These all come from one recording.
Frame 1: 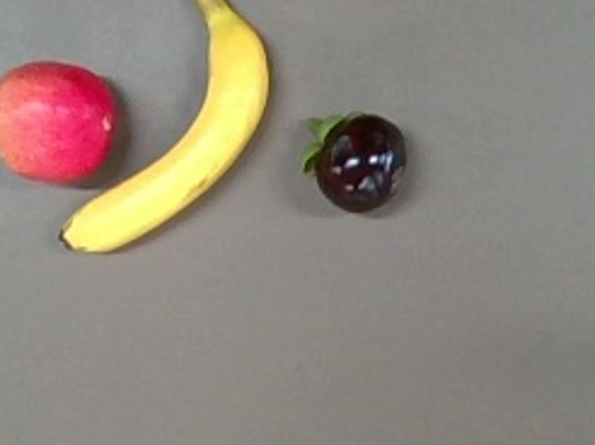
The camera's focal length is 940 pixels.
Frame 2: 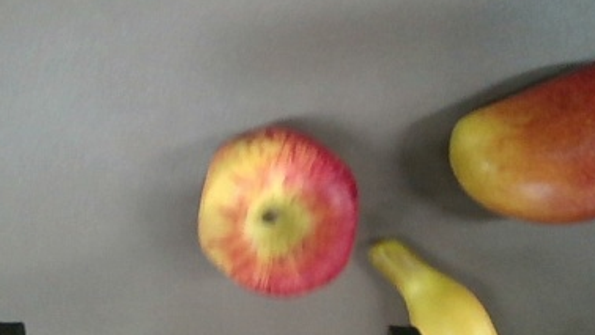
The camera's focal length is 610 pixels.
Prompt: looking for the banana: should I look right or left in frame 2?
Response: Right.

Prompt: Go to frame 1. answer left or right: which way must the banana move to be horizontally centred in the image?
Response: Right.

